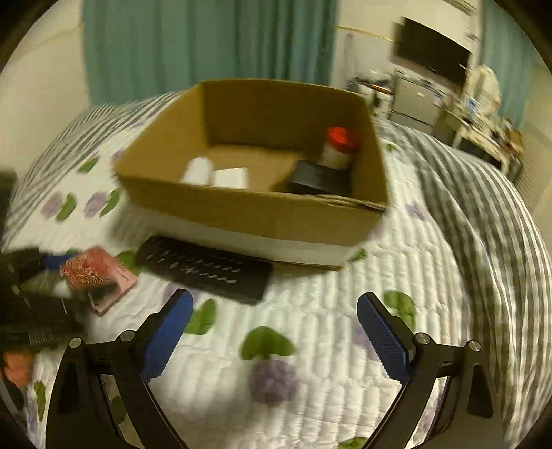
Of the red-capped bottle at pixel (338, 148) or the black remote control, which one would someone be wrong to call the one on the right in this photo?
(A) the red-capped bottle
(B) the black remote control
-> (B)
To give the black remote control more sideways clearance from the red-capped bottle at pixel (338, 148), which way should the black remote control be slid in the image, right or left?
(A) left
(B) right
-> (A)
